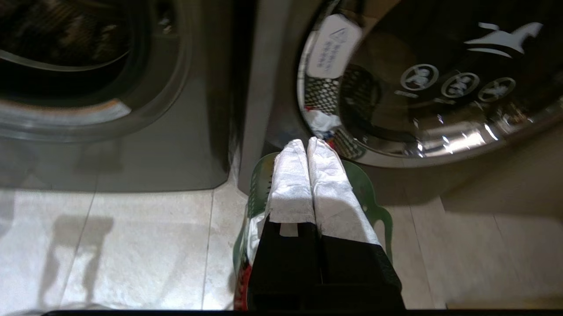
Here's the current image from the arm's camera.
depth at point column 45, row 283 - 687 millimeters
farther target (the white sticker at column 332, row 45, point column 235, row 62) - Point column 235, row 62
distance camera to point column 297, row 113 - 528 millimeters
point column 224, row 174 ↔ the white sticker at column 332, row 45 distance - 552 millimeters
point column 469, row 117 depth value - 544 millimeters
